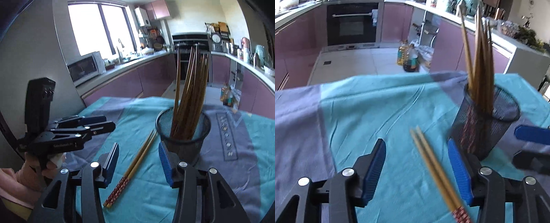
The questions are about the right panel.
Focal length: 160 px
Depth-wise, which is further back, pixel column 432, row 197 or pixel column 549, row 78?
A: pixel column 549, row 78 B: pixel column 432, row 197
A: pixel column 549, row 78
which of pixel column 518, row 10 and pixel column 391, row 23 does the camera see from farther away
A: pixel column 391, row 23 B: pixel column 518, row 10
B: pixel column 518, row 10
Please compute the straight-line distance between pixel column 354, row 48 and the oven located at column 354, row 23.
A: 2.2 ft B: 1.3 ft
B: 1.3 ft
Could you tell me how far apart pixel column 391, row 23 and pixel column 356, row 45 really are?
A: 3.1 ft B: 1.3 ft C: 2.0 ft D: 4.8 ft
C: 2.0 ft
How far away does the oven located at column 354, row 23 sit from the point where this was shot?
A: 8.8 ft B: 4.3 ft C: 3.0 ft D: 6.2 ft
D: 6.2 ft
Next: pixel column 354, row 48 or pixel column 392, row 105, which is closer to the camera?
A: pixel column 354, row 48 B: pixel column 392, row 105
B: pixel column 392, row 105
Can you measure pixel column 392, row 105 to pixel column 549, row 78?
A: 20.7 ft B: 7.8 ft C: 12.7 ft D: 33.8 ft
B: 7.8 ft
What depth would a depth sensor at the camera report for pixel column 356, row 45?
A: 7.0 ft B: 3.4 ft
A: 7.0 ft
